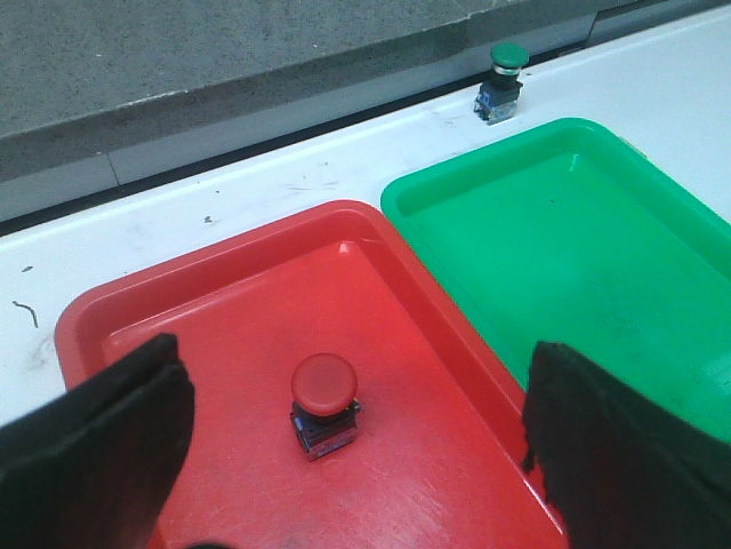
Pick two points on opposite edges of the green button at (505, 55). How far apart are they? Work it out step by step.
Physical size ≈ 3.7 cm
Edges: (491, 55), (528, 55)
Size in the image = 528 - 491 = 37 px
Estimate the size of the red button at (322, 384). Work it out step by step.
Physical size ≈ 3.7 cm
Edges: (291, 384), (356, 384)
Size in the image = 356 - 291 = 65 px
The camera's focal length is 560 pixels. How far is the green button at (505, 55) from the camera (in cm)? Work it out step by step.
Distance from the camera = focal length * physical size / size in the image = 560 * 3.7 / 37 = 56.0 cm
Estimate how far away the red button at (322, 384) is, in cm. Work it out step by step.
Distance from the camera = focal length * physical size / size in the image = 560 * 3.7 / 65 = 31.9 cm
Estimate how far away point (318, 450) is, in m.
0.354
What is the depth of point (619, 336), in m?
0.435
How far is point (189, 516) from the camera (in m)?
0.342
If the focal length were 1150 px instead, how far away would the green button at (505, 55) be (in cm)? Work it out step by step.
Distance from the camera = focal length * physical size / size in the image = 1150 * 3.7 / 37 = 115.0 cm
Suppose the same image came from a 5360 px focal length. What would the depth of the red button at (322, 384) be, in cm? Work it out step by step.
Distance from the camera = focal length * physical size / size in the image = 5360 * 3.7 / 65 = 305.1 cm
